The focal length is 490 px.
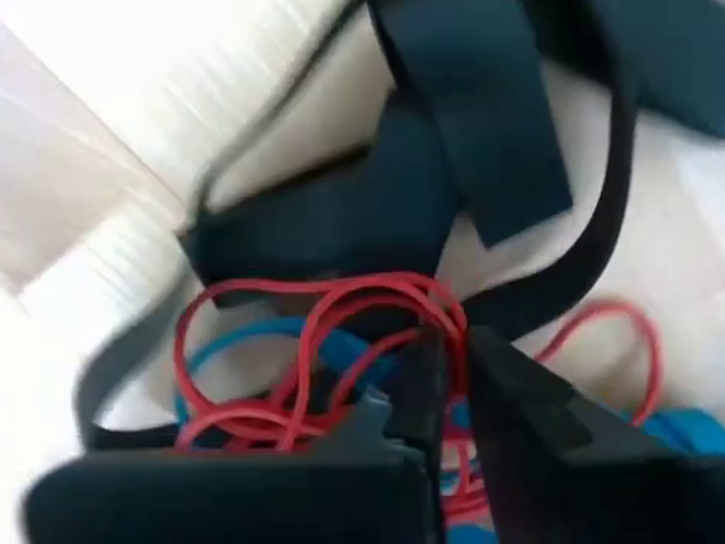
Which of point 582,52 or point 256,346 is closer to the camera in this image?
point 582,52

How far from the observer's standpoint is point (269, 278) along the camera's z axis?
112 mm

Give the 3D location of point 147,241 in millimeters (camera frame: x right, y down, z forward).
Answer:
(-50, -7, 119)

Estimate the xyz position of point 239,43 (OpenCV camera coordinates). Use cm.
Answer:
(-2.5, -4.7, 10.3)

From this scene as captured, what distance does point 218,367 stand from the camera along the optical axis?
13.0 cm

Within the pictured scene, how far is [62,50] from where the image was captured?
0.342 ft

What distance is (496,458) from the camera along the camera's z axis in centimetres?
8.1

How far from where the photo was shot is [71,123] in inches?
4.31

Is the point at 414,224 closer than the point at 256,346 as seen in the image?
Yes

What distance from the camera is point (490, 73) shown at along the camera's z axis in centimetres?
8.5

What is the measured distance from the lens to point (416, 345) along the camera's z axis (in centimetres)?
9.4

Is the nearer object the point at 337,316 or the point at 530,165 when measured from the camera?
the point at 530,165

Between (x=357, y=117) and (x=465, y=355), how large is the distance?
0.187ft

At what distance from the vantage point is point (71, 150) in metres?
0.11

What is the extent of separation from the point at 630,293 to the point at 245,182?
99mm

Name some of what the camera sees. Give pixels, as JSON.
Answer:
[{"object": "red band", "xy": [316, 327]}]

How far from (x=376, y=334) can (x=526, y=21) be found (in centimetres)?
7.3

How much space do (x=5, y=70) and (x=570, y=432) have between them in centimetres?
12.5
